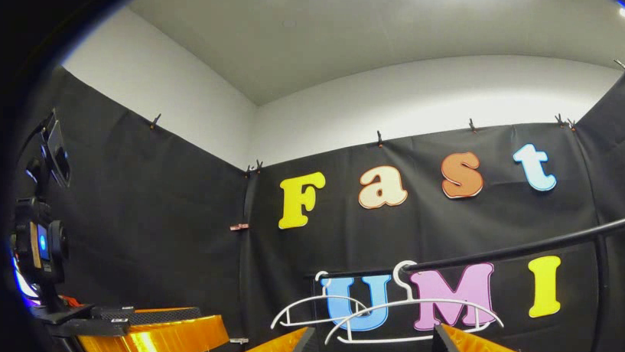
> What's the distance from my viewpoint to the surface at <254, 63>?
232.8 cm, roughly.
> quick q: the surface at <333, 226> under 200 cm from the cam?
yep
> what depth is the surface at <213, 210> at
Roughly 120.3 cm from the viewpoint.
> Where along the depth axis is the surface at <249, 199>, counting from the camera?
141.9 cm, roughly.
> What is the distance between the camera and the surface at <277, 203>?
It's roughly 132.4 cm from the lens.
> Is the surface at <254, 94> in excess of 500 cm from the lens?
nope
